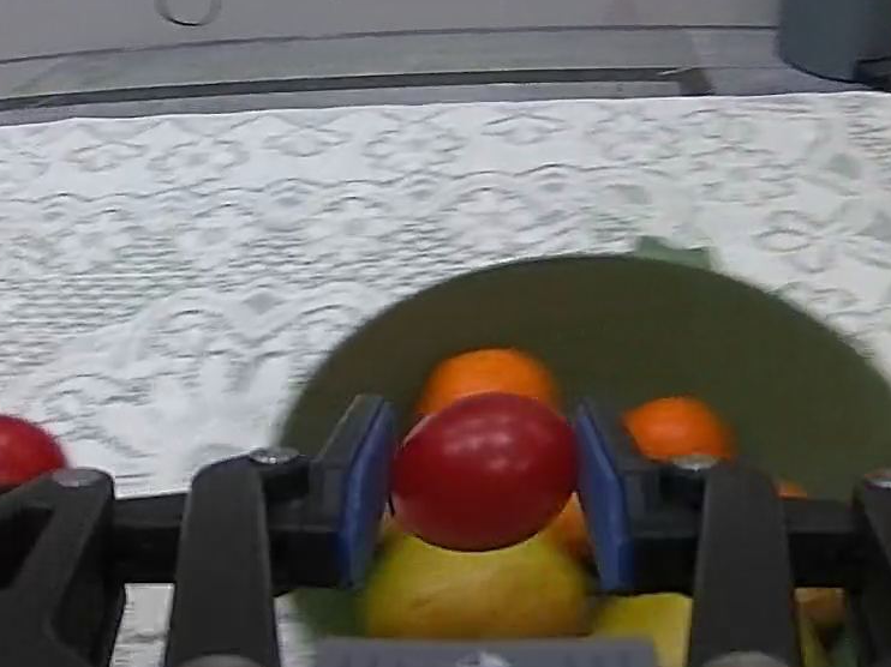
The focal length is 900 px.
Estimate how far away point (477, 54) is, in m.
1.713
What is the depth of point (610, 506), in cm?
10.4
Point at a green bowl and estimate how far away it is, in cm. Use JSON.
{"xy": [622, 328], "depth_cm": 33.3}
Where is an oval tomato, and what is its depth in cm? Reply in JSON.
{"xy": [489, 468], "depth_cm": 13.4}
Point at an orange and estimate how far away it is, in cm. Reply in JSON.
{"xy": [496, 360], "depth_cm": 30.7}
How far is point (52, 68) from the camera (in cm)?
176.0
